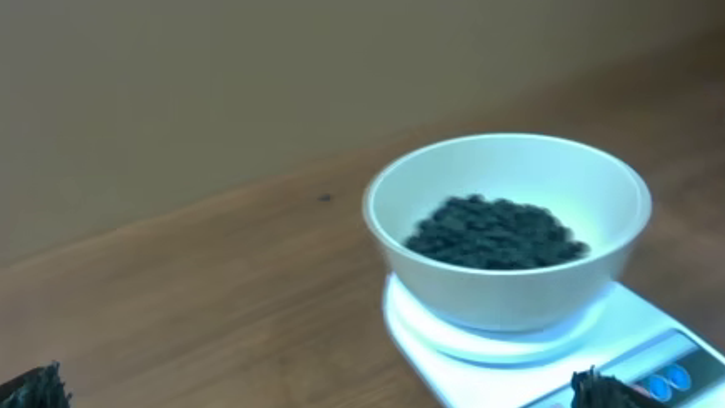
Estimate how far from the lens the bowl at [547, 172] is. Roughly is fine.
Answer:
0.39 m
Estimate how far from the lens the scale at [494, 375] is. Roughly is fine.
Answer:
0.32 m
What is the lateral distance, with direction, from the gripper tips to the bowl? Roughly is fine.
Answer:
0.16 m to the right
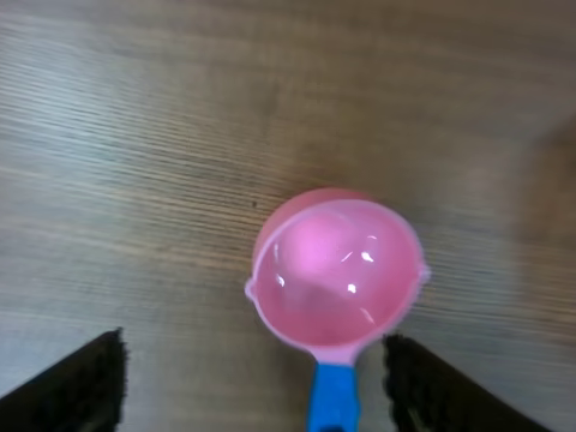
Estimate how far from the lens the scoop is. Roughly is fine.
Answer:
0.21 m
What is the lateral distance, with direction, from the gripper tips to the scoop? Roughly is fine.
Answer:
0.04 m to the right
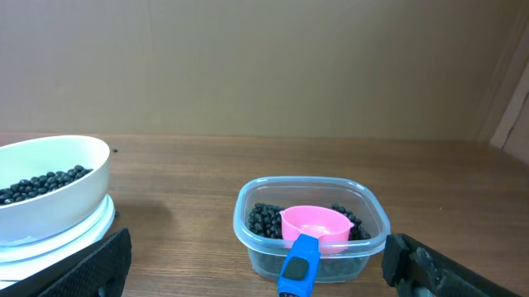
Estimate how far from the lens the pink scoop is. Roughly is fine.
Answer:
0.30 m
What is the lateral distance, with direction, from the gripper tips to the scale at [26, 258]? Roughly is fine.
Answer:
0.25 m to the left
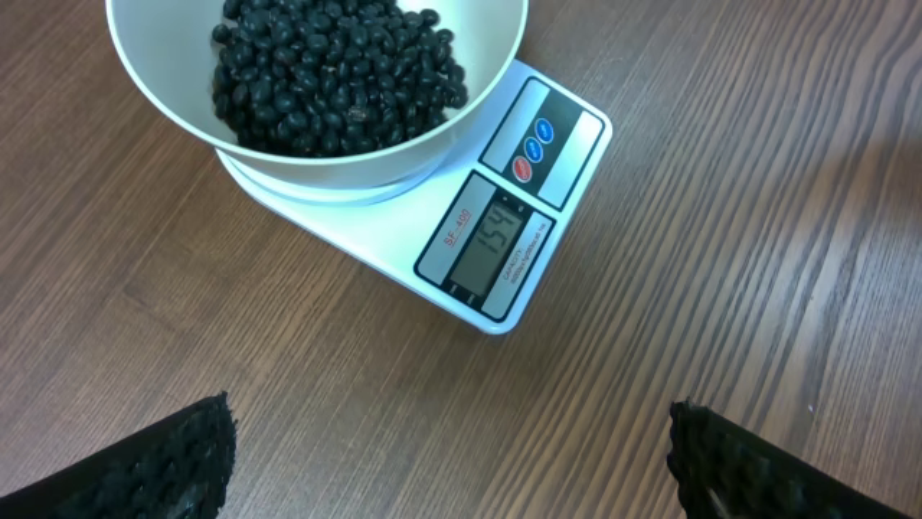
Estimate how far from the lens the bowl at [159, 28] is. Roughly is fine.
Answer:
0.20 m
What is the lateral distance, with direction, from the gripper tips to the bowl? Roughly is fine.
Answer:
0.13 m to the left
